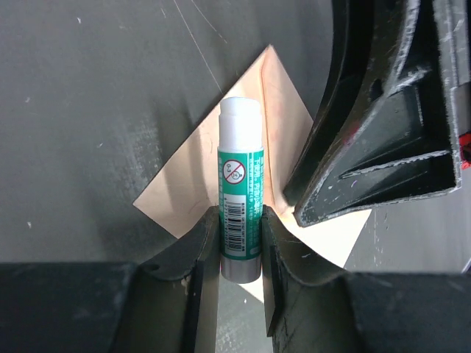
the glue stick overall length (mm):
79
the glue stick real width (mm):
18
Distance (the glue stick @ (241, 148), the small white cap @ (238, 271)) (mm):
54
